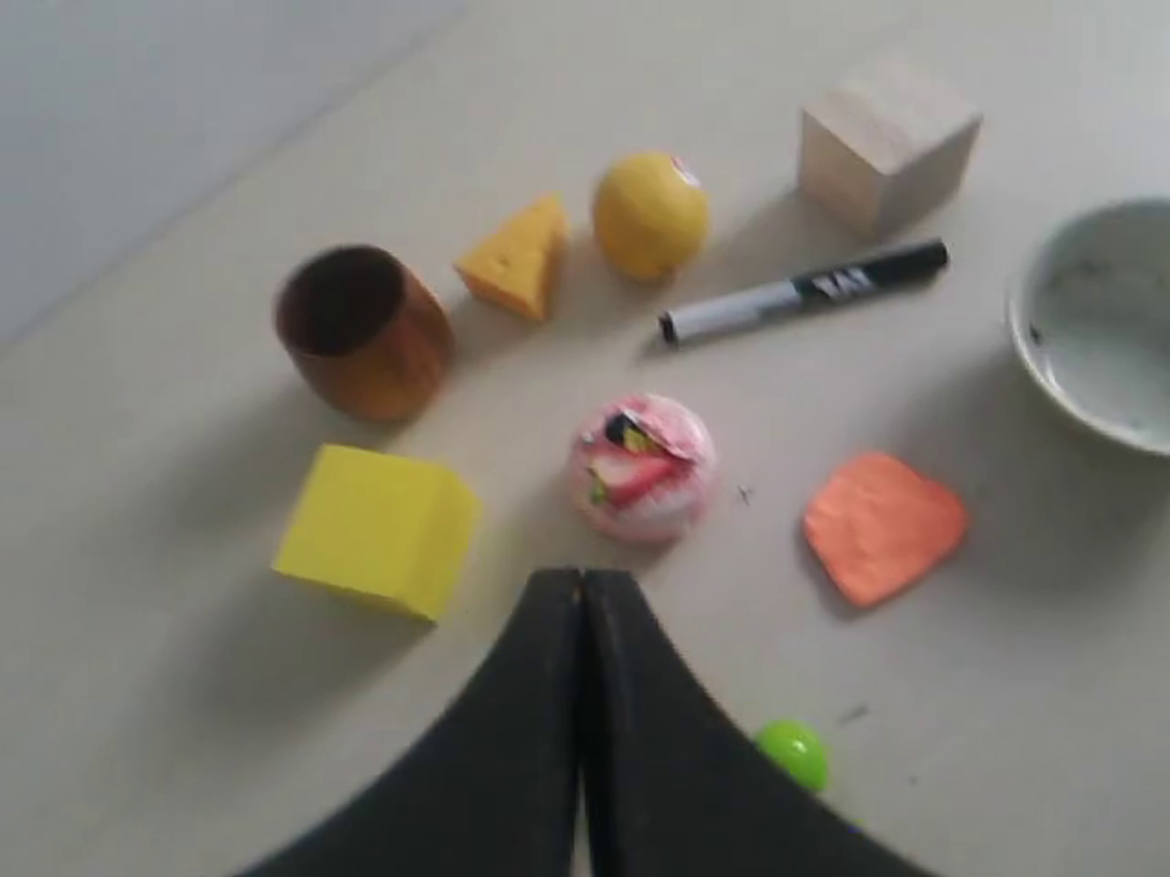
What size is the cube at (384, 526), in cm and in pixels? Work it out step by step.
Real size ≈ 8.0 cm
Edges: (300, 500), (464, 551)
Apparent size = sqrt((464 - 300)^2 + (551 - 500)^2) = 172 px
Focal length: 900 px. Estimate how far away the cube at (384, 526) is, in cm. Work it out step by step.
Distance = focal length * real size / apparent size = 900 * 8.0 / 172 = 41.9 cm
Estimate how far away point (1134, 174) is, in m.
0.463
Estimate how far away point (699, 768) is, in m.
0.073
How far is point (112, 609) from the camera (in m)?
0.466
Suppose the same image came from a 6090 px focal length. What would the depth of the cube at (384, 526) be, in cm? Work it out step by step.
Distance = focal length * real size / apparent size = 6090 * 8.0 / 172 = 283.3 cm
